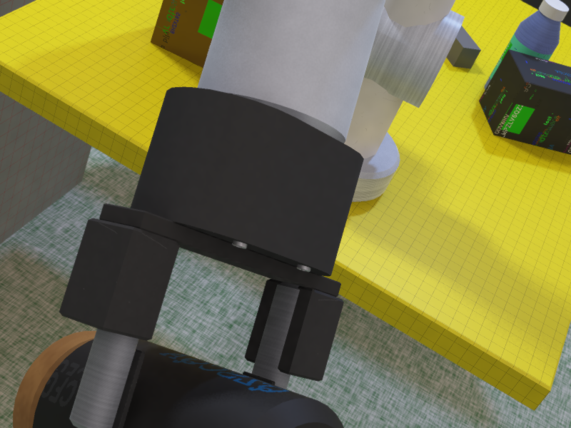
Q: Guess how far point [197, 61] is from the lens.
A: It's 94.8 cm away.
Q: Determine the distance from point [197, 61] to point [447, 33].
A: My estimate is 27.8 cm.
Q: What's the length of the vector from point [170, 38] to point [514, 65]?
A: Roughly 37.7 cm.
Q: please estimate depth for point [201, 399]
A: 30.2 cm, roughly.
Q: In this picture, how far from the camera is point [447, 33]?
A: Somewhere near 77.7 cm.
